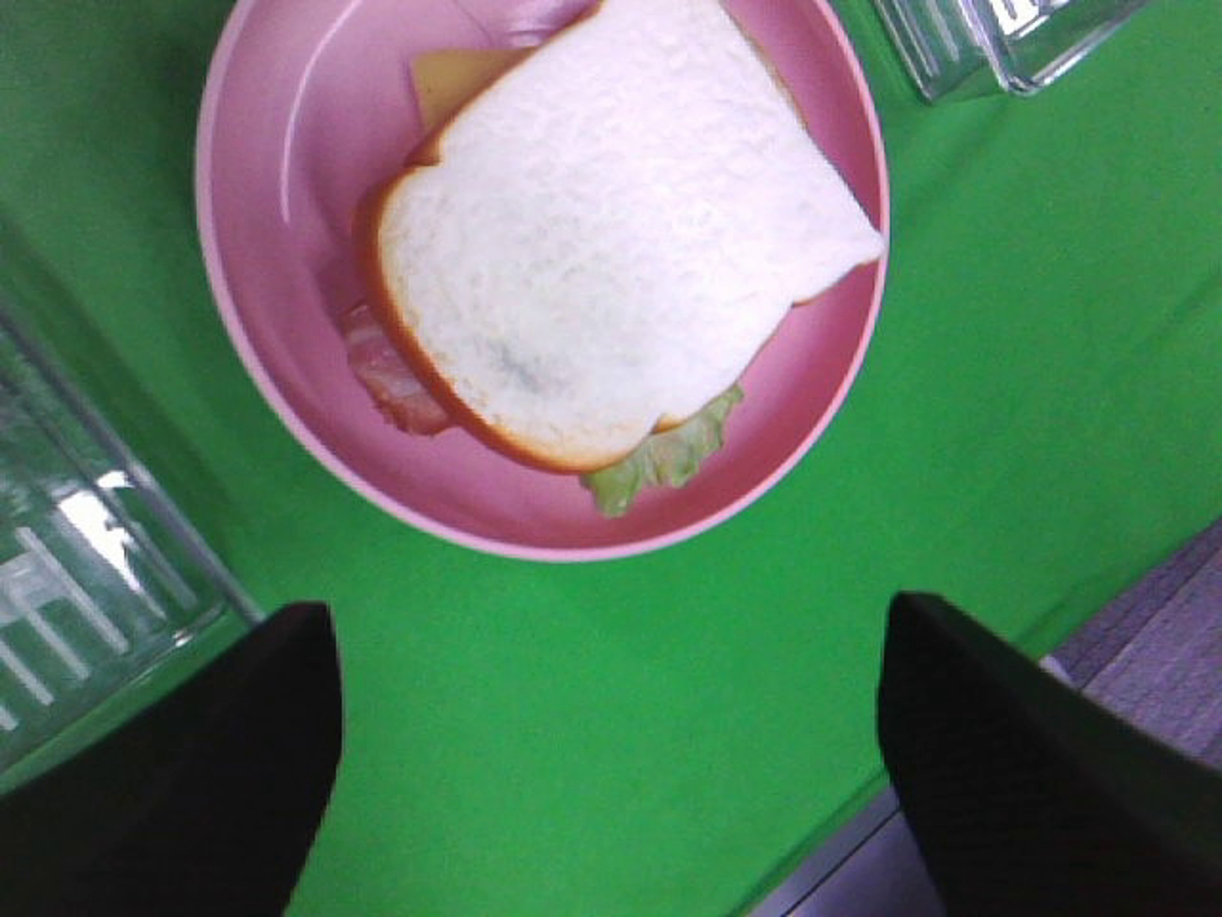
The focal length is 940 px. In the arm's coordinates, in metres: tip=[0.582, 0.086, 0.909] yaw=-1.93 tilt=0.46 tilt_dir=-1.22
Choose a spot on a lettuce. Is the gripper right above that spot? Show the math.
Lettuce: pixel (669, 457)
Spot straight below the gripper: (403, 493)
Error right in the image ≈ 0.075 m
Error up in the image ≈ 0.010 m
Image right, in the arm's axes = (cos(yaw), sin(yaw)) = (cos(-1.93), sin(-1.93)) = (-0.352, -0.936)
Image up, in the arm's axes = (-sin(yaw), cos(yaw)) = (0.936, -0.352)
Move = error right × image right + error up × image up = 0.075 × (-0.352, -0.936) + 0.010 × (0.936, -0.352) = (-0.017, -0.074) m
Goal = tip + move = (0.582, 0.086) + (-0.017, -0.074) = (0.565, 0.012) m
Length of the move = √((-0.017)² + (-0.074)²) = 0.076 m
Lined up (within 0.02 m)? 0.076 ≥ 0.02, so no
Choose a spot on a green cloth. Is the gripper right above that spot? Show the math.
Green cloth: pixel (625, 736)
Spot straight below the gripper: (403, 493)
Error right in the image ≈ 0.081 m
Error up in the image ≈ -0.090 m
Image right, in the arm's axes = (cos(yaw), sin(yaw)) = (cos(-1.93), sin(-1.93)) = (-0.352, -0.936)
Image up, in the arm's axes = (-sin(yaw), cos(yaw)) = (0.936, -0.352)
Move = error right × image right + error up × image up = 0.081 × (-0.352, -0.936) + (-0.090) × (0.936, -0.352) = (-0.113, -0.044) m
Goal = tip + move = (0.582, 0.086) + (-0.113, -0.044) = (0.469, 0.042) m
Length of the move = √((-0.113)² + (-0.044)²) = 0.121 m
Lined up (within 0.02 m)? 0.121 ≥ 0.02, so no
